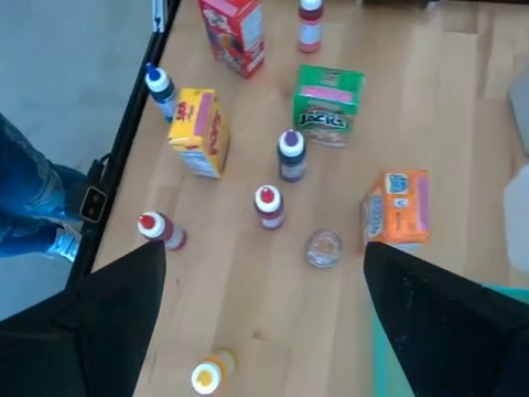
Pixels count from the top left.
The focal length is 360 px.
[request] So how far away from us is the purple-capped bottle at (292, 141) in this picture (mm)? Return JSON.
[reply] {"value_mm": 403}
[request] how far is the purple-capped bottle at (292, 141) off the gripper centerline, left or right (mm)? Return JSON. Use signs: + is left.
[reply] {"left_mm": -53}
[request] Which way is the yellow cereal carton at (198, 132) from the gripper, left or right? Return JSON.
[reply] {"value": "left"}
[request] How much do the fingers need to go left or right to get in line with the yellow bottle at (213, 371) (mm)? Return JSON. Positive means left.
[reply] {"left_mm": 32}
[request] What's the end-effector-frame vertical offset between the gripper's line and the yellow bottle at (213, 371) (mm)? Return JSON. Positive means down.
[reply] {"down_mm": 225}
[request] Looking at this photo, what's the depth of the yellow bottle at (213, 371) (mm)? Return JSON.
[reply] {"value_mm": 346}
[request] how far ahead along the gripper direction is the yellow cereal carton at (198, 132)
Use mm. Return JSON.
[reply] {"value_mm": 299}
